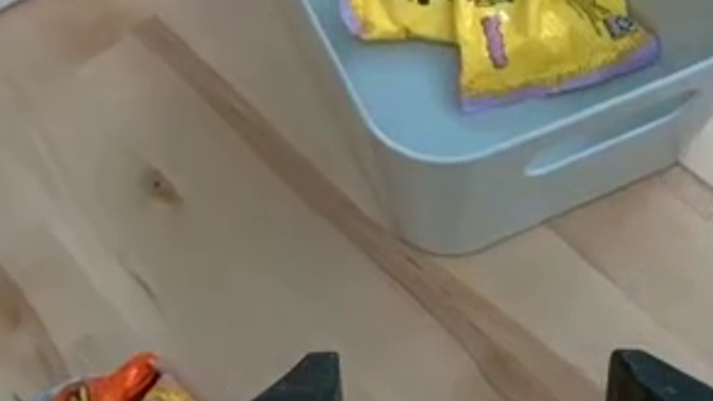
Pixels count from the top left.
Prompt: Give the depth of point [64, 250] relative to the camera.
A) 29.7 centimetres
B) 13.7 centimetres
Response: A

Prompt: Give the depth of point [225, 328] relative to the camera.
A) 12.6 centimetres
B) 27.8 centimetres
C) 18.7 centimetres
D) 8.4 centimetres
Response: B

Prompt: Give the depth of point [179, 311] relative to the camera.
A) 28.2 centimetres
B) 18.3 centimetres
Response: A

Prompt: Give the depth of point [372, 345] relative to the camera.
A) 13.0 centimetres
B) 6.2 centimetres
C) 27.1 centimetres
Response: C

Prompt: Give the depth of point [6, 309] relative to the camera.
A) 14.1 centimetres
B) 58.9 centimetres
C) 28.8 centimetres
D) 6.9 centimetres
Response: C

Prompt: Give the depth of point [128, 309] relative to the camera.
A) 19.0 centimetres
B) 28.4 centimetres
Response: B

